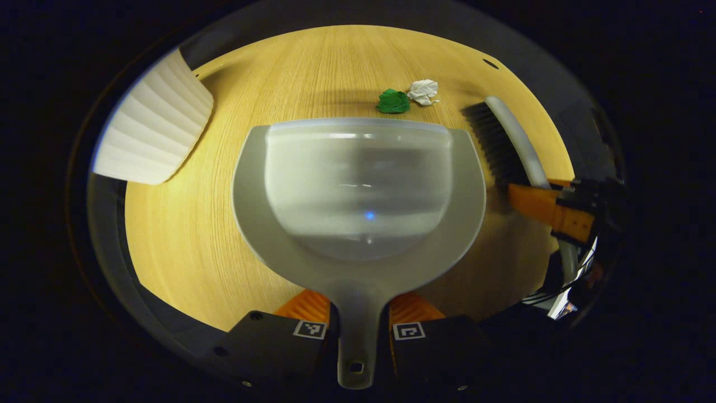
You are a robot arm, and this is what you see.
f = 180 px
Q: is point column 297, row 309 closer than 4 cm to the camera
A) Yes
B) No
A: B
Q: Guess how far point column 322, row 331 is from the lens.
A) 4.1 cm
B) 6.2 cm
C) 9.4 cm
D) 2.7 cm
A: B
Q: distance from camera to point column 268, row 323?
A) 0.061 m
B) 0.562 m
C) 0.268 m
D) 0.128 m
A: A
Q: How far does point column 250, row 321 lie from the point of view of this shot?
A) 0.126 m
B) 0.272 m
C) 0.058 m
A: C
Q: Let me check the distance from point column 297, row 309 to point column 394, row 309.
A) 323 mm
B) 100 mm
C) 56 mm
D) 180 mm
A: C
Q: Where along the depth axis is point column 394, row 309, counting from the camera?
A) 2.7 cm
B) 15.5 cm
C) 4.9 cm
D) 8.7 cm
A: D
